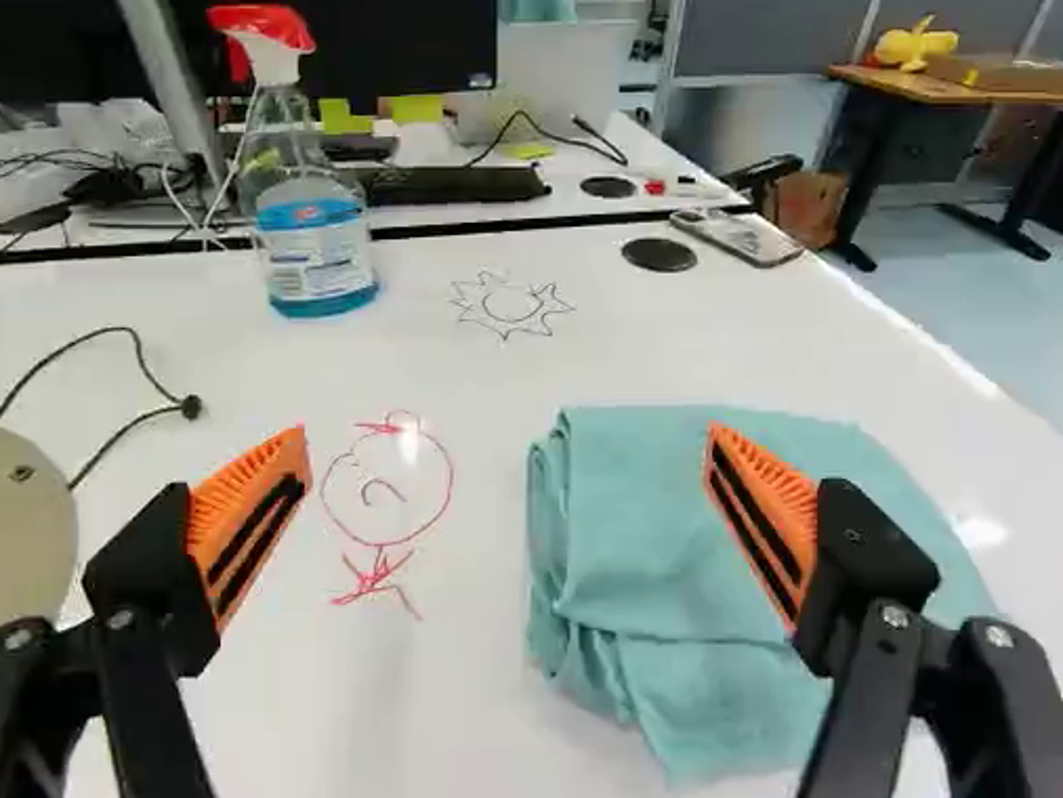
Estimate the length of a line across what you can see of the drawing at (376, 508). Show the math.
Physical size ≈ 7.9 cm
Edge pixels: (322, 499), (438, 519)
Size in the image = √((438 - 322)² + (519 - 499)²) = 118 px
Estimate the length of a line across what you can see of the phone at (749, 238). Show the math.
Physical size ≈ 14.9 cm
Edge pixels: (690, 210), (791, 258)
Size in the image = √((791 - 690)² + (258 - 210)²) = 112 px
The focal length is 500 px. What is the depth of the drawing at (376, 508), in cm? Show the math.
Distance from the camera = focal length × physical size / size in the image = 500 × 7.9 / 118 = 33.5 cm
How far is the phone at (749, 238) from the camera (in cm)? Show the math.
Distance from the camera = focal length × physical size / size in the image = 500 × 14.9 / 112 = 66.5 cm
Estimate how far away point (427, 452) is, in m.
0.364
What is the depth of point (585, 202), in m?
0.745
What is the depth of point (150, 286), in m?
0.553
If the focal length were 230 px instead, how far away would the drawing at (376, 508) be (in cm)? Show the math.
Distance from the camera = focal length × physical size / size in the image = 230 × 7.9 / 118 = 15.4 cm
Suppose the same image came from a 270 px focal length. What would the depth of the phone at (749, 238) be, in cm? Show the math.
Distance from the camera = focal length × physical size / size in the image = 270 × 14.9 / 112 = 35.9 cm
